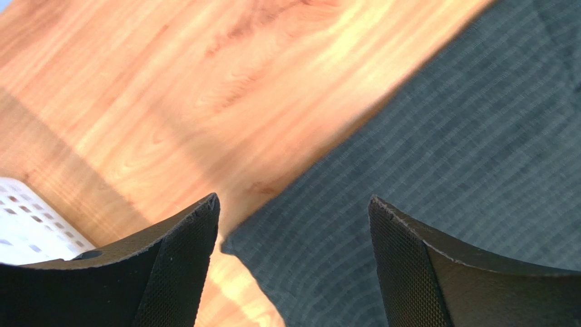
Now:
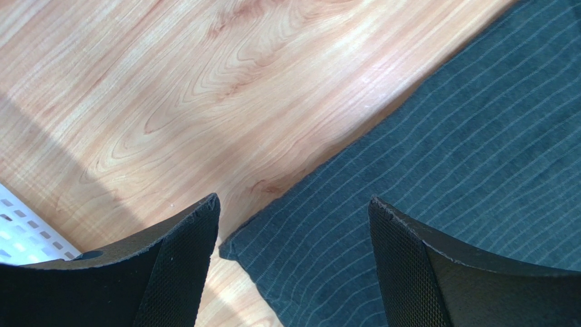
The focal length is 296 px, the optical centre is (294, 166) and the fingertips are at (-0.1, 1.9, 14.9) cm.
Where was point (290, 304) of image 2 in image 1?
[287, 296]
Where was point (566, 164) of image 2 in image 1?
[545, 158]
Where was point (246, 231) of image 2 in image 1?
[244, 228]
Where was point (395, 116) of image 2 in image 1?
[376, 119]
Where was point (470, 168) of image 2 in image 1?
[452, 165]
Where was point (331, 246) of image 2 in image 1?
[323, 241]
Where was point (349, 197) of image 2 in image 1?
[338, 195]
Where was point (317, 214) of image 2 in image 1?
[309, 212]
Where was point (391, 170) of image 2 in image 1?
[376, 169]
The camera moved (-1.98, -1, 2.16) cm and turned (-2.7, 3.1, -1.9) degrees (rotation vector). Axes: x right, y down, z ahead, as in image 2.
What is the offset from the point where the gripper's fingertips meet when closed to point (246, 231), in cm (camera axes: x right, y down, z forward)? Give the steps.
Same point in image 1: (244, 228)
Lens distortion: small
With the camera's turn undone = (244, 228) rotated by (2.7, -3.1, 1.9) degrees = (226, 212)
Shift in x = 226 − 246 = -20 px
Pixels from centre = 226 − 294 = -68 px
Depth = (focal length × move right − pixels from centre × move ahead) ÷ shift = (296 × (-1.98) − (-68) × 2.16) ÷ (-20) = (-586.08 − (-146.88)) ÷ (-20) = -439.2 ÷ (-20) = 22.0 cm
Right of the camera = (x − centre x) × depth ÷ focal length = (246 − 294) × 22.0 ÷ 296 = -3.6 cm
Down from the camera = (y − centre y) × depth ÷ focal length = (231 − 166) × 22.0 ÷ 296 = 4.8 cm
Offset = (right, down, depth) − fingertips = (-3.6, 4.8, 22.0) − (-0.1, 1.9, 14.9) = (-3.5, 2.9, 7.1) cm
Between the fingers? no
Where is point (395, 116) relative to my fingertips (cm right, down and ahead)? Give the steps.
Same point in image 1: (376, 119)
Lens distortion: small
With the camera's turn undone = (376, 119) rotated by (2.7, -3.1, 1.9) degrees = (361, 108)
Shift in x = 361 − 395 = -34 px
Pixels from centre = 361 − 294 = 67 px
Depth = (focal length × move right − pixels from centre × move ahead) ÷ shift = (296 × (-1.98) − 67 × 2.16) ÷ (-34) = (-586.08 − 144.72) ÷ (-34) = -730.8 ÷ (-34) = 21.5 cm
Right of the camera = (x − centre x) × depth ÷ focal length = (395 − 294) × 21.5 ÷ 296 = 7.3 cm
Down from the camera = (y − centre y) × depth ÷ focal length = (116 − 166) × 21.5 ÷ 296 = -3.6 cm
Offset = (right, down, depth) − fingertips = (7.3, -3.6, 21.5) − (-0.1, 1.9, 14.9) = (7.4, -5.5, 6.6) cm
Between the fingers? no
